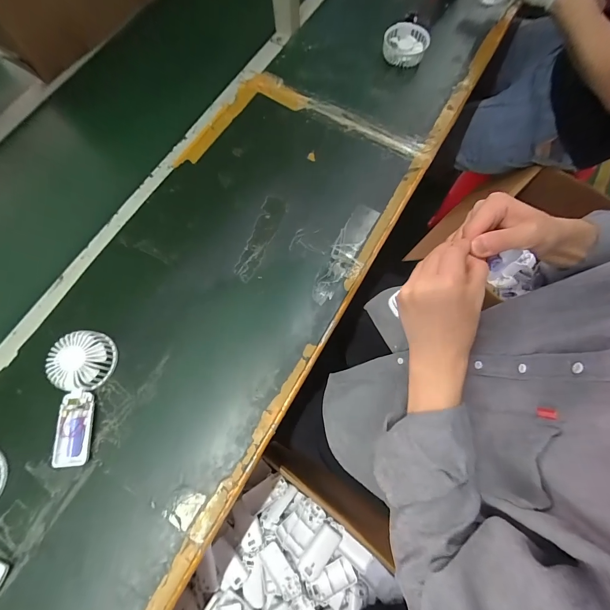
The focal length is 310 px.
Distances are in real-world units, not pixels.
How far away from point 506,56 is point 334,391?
1.03 meters

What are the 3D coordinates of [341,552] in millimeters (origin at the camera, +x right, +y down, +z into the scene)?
(71, 481, 603)

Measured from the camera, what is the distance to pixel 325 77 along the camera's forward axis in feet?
2.27

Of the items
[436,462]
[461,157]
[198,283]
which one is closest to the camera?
[436,462]

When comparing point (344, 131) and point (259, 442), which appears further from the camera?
point (344, 131)

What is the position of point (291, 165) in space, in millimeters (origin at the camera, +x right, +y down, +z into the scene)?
(-25, -261, 583)

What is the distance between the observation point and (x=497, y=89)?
2.865ft

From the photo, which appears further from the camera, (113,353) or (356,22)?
(356,22)

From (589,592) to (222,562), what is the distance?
62.3 cm

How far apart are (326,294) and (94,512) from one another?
1.453ft

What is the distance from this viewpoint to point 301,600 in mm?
578

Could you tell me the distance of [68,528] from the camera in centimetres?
41.2

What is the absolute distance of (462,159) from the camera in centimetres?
90.8

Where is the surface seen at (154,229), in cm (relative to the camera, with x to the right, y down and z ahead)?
(-26.0, -13.0, 53.7)

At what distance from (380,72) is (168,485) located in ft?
2.73

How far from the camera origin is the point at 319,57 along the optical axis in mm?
692

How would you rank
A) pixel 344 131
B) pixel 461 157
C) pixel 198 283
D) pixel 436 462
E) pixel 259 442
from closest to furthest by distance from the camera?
1. pixel 436 462
2. pixel 259 442
3. pixel 198 283
4. pixel 344 131
5. pixel 461 157

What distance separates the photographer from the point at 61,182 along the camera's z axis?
33.10 inches

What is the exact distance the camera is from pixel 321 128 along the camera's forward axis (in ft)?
1.95

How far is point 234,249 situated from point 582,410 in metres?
0.48

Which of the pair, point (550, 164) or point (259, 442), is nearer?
point (259, 442)

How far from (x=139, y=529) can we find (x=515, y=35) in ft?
4.54

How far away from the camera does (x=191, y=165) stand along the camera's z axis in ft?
1.88
